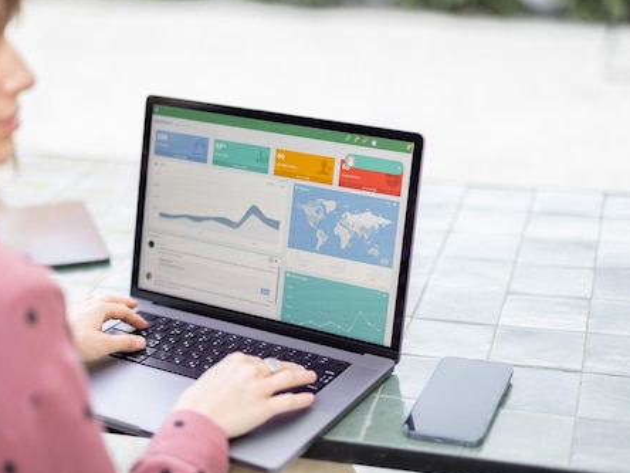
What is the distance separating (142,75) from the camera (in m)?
6.57

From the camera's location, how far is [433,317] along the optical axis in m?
1.76

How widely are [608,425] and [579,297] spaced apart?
446mm

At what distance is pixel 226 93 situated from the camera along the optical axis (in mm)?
6159

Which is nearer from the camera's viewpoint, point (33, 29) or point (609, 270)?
point (609, 270)

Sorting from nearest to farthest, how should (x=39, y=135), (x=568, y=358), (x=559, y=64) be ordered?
1. (x=568, y=358)
2. (x=39, y=135)
3. (x=559, y=64)

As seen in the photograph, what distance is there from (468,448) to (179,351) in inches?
16.9

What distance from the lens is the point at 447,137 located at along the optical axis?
18.1 ft

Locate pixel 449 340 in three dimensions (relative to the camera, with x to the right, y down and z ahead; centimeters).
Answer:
(19, 15, 167)

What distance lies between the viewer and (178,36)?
7542 mm

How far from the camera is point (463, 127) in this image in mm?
5692

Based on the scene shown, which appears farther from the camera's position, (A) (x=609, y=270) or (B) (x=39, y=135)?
(B) (x=39, y=135)

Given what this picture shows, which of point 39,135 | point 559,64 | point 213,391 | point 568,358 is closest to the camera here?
point 213,391

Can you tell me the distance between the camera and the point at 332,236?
1.57 metres

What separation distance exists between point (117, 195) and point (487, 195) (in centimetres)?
73

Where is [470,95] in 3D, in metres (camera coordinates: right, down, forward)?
(0.82, -0.74, 6.22)

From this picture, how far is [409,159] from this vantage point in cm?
151

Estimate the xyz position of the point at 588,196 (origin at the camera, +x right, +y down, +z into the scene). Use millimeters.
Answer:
(527, -77, 2293)

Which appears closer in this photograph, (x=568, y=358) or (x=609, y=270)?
(x=568, y=358)

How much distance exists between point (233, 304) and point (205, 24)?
6483 millimetres

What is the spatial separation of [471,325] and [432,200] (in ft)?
2.01

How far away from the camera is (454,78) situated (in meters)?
6.55

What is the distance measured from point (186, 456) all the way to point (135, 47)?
628 centimetres
